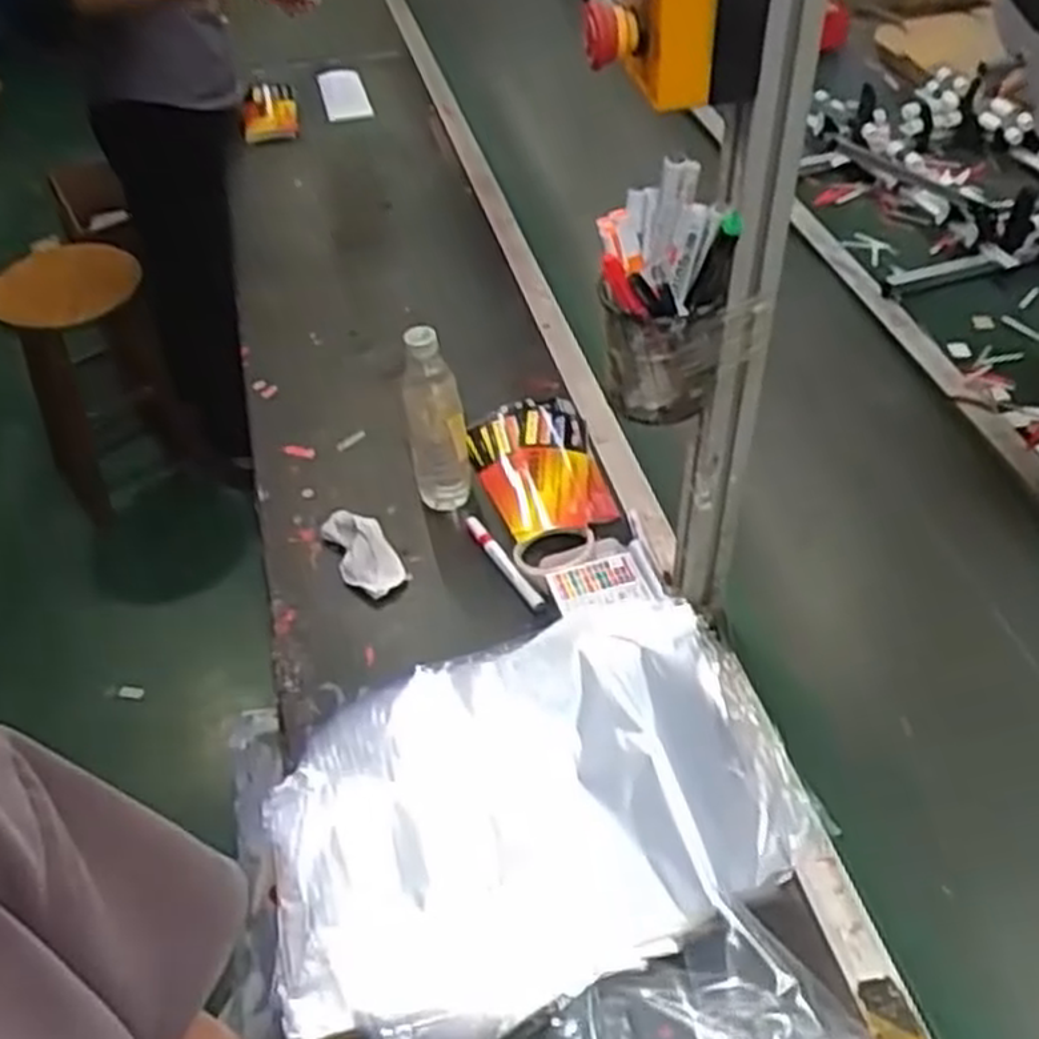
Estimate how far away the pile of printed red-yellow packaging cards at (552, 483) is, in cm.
113.1
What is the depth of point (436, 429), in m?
1.052
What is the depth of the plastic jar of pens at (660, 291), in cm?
73.5
